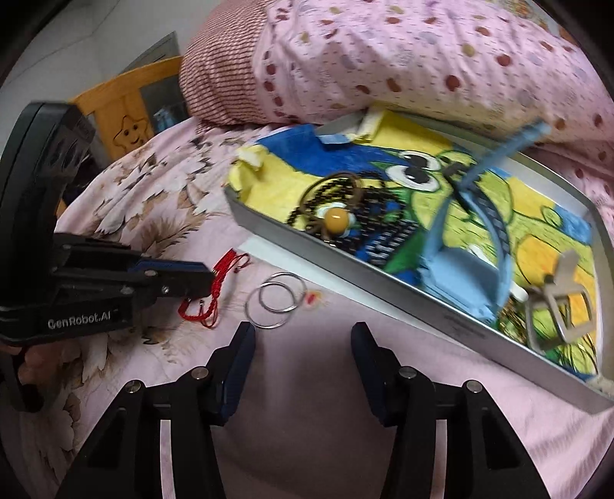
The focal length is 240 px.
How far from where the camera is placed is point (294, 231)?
0.426 ft

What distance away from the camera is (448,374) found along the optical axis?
0.09 metres

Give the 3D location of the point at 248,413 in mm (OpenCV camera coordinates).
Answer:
(-26, 70, 95)

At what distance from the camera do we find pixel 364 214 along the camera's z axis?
0.551ft

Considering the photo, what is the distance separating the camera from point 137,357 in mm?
115

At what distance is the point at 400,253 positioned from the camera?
0.14m

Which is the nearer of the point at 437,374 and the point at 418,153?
the point at 437,374

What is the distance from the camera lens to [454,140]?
0.22 m

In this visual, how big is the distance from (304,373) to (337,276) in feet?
0.20

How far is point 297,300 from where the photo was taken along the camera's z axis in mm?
135

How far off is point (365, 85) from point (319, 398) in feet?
0.97

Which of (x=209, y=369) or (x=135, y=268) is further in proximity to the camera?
(x=135, y=268)

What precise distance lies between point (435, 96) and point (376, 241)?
18.3 centimetres

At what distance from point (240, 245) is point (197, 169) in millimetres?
184

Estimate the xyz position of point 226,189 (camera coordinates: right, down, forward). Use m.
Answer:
(-0.058, -0.060, 0.167)

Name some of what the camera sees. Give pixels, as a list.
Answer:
- grey buckle-like clasp (557, 303)

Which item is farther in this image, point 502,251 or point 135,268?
point 135,268

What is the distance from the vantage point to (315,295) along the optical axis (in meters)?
0.14
